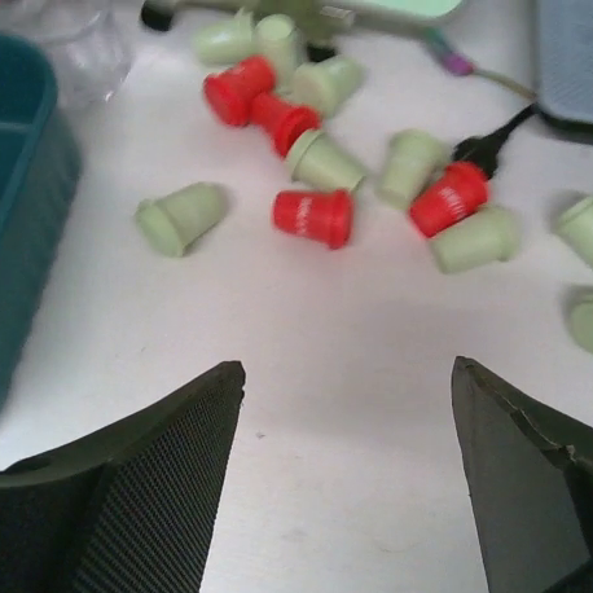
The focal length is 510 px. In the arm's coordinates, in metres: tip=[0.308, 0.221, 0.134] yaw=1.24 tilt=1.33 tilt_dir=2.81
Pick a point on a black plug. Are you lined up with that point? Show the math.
Black plug: at (477, 149)
Going straight down, the gripper lands at: (333, 455)
Gap right in the picture ≈ 0.088 m
Gap up in the picture ≈ 0.185 m
Picture right, in the arm's axes = (cos(yaw), sin(yaw)) = (cos(1.24), sin(1.24)) = (0.325, 0.946)
Picture up, in the arm's axes = (-sin(yaw), cos(yaw)) = (-0.946, 0.325)
Move = gap right × picture right + gap up × picture up = 0.088 × (0.325, 0.946) + 0.185 × (-0.946, 0.325) = (-0.146, 0.143) m
Goal = tip + move = (0.308, 0.221) + (-0.146, 0.143) = (0.162, 0.364) m
Length of the move = √((-0.146)² + 0.143²) = 0.204 m
Lined up (within 0.02 m)? 0.204 ≥ 0.02, so no
